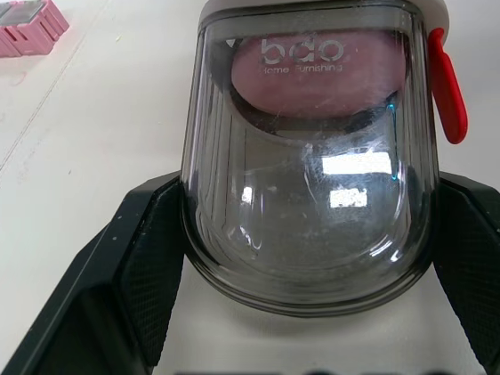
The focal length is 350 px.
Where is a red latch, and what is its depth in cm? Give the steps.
Pixel: (447, 90)
Opposite edges: (429, 35), (461, 142)
Span in the image = √((461 − 429)² + (142 − 35)²) = 112 px
Physical span ≈ 3.2 cm
Distance = focal length × physical span ÷ span in the image = 350 × 3.2 ÷ 112 = 10.0 cm
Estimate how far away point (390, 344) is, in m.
0.088
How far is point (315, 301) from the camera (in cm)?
7.8
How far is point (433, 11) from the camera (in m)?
0.094
